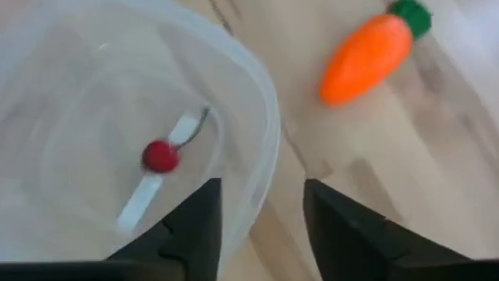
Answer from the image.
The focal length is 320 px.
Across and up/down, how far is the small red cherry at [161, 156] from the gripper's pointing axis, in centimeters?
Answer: left: 6.3, down: 3.1
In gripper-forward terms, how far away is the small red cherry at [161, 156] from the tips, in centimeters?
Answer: 10.0
